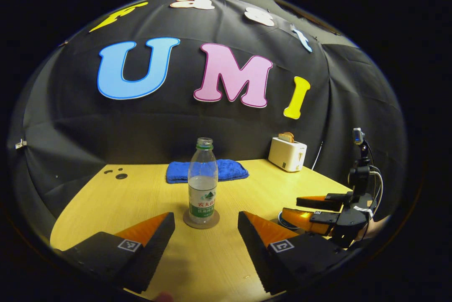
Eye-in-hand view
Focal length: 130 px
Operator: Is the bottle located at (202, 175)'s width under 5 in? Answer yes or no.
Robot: Yes.
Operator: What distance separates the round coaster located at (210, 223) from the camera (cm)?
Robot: 31.6 cm.
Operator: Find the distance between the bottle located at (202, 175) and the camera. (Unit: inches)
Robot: 10.1 in.
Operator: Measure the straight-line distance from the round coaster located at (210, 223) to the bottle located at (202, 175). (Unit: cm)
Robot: 18.1 cm.
